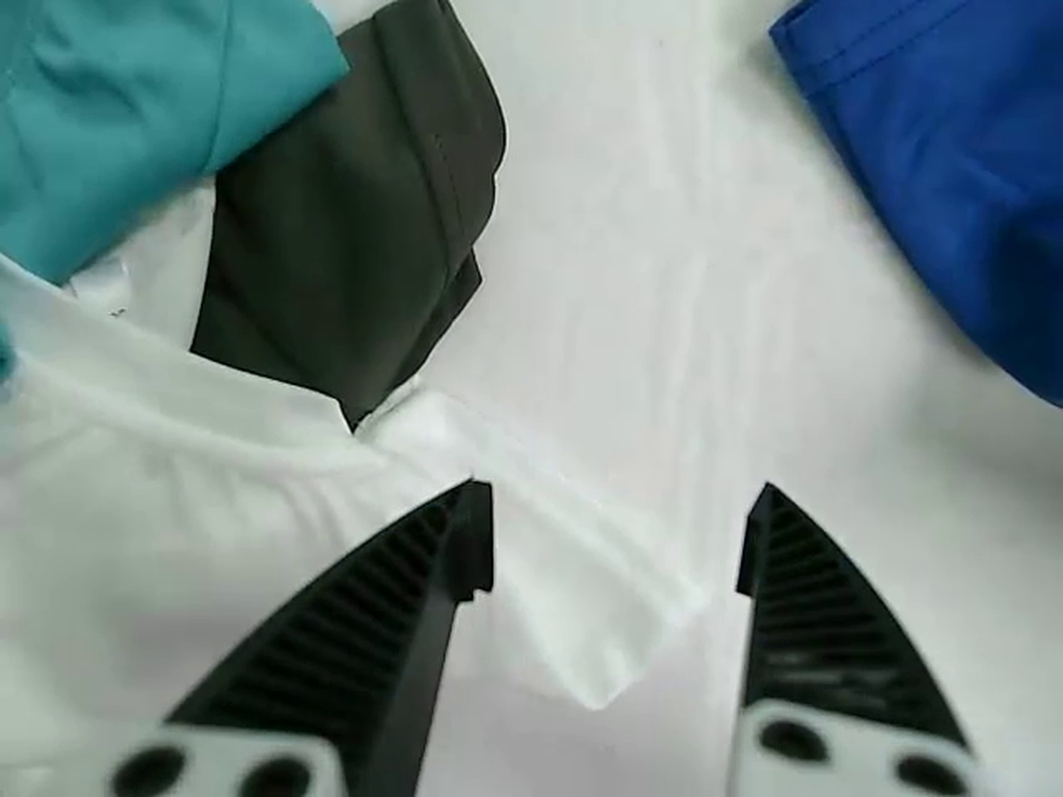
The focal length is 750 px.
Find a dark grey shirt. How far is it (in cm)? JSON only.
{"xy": [347, 215], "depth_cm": 18.4}
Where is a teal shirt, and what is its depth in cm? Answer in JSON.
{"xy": [133, 100], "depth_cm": 16.7}
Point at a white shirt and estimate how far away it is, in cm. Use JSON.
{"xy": [198, 530], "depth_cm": 21.0}
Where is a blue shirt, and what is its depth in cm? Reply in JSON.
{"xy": [949, 168], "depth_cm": 18.7}
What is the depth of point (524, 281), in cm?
21.7
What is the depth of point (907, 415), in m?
0.207
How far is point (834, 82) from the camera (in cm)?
18.9
